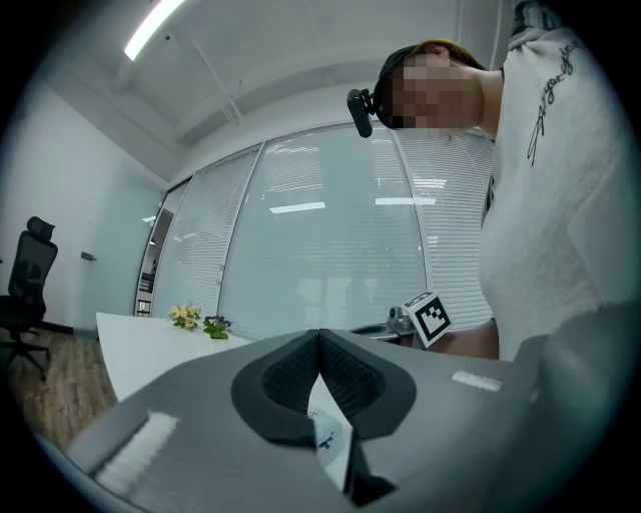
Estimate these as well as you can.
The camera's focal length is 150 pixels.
From the viewpoint of this photo, the spot at <213, 297> is 0.805 m away.
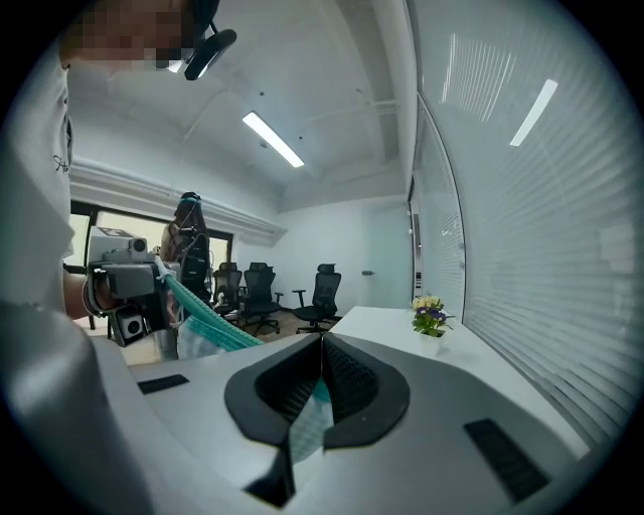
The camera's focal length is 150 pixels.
From the viewpoint of this photo, the spot at <352, 217> is 2.974 m away.
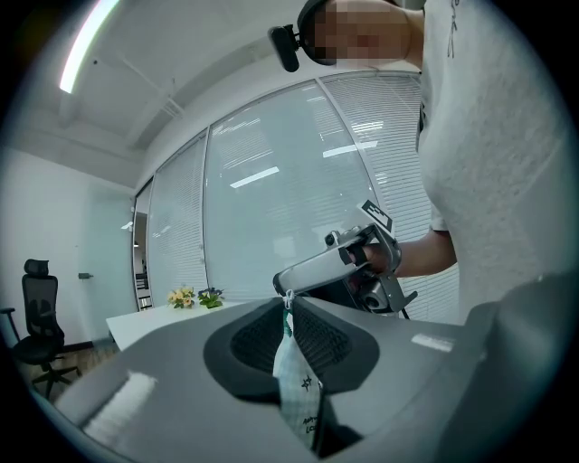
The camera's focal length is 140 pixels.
From the viewpoint of this photo, the spot at <291, 157> is 0.748 m away.
